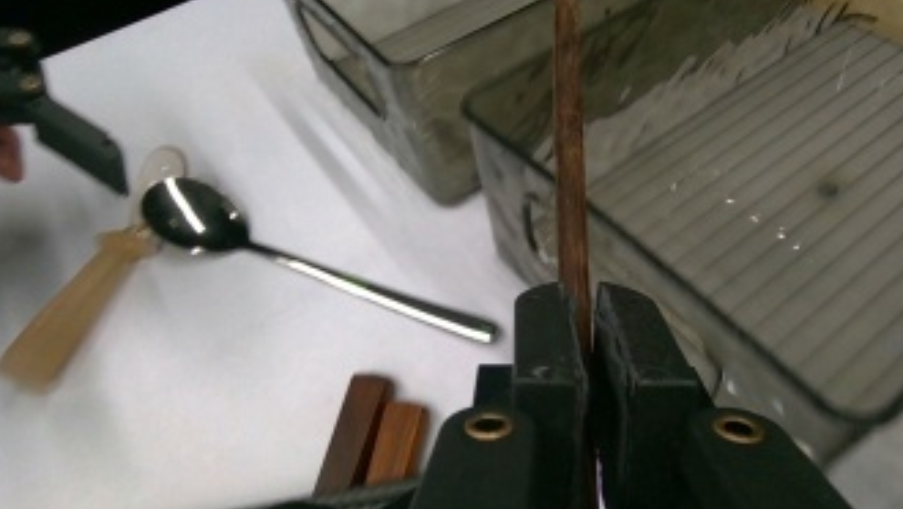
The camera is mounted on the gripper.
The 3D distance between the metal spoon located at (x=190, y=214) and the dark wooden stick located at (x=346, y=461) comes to 148 millimetres.
